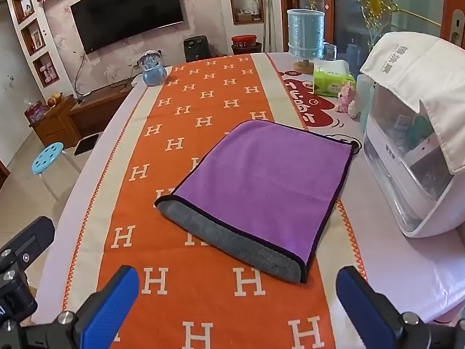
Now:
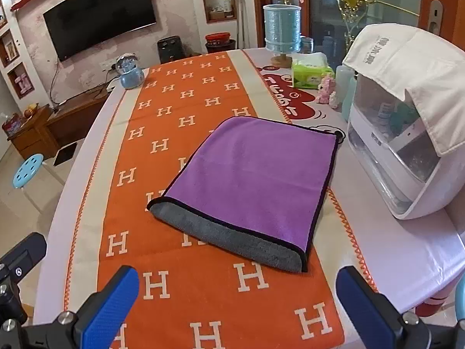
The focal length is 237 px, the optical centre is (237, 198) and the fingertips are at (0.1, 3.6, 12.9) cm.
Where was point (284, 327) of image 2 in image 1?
[276, 336]
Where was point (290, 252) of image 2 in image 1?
[290, 261]
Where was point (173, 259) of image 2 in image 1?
[175, 257]
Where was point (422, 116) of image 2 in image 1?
[436, 130]
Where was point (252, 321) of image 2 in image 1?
[244, 327]
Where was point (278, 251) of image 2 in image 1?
[279, 259]
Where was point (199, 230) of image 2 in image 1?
[203, 231]
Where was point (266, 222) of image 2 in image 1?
[270, 229]
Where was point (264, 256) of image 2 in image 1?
[264, 263]
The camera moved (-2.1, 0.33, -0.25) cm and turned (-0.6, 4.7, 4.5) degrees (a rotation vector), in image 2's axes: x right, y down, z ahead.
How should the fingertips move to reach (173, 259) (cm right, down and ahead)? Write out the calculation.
In image 1: (175, 257)
Lens distortion: small
Corrected for the turn = (175, 257) rotated by (0.6, -4.7, -4.5) degrees = (159, 261)
Shift in x = 159 - 173 = -14 px
Pixels from centre = 159 - 237 = -78 px
Depth = (focal length * move right - pixels from centre * move ahead) / shift = (237 * (-2.1) - (-78) * (-0.25)) / (-14) = (-497.7 - 19.5) / (-14) = -517.2 / (-14) = 36.9 cm
Right of the camera ≈ -10.6 cm
Down from the camera ≈ 10.1 cm
Offset = (right, down, depth) - fingertips = (-10.6, 10.1, 36.9) - (0.1, 3.6, 12.9) = (-10.7, 6.5, 24.0) cm
Would closing now pinch that exact spot? no
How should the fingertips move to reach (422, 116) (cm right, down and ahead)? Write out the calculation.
In image 1: (436, 130)
Lens distortion: large, but it mostly cancels out here
Corrected for the turn = (436, 130) rotated by (0.6, -4.7, -4.5) degrees = (400, 118)
Shift in x = 400 - 422 = -22 px
Pixels from centre = 400 - 237 = 163 px
Depth = (focal length * move right - pixels from centre * move ahead) / shift = (237 * (-2.1) - 163 * (-0.25)) / (-22) = (-497.7 - (-40.75)) / (-22) = -456.95 / (-22) = 20.8 cm
Right of the camera ≈ 22.4 cm
Down from the camera ≈ -9.9 cm
Offset = (right, down, depth) - fingertips = (22.4, -9.9, 20.8) - (0.1, 3.6, 12.9) = (22.3, -13.5, 7.9) cm
Would closing now pinch that exact spot? no
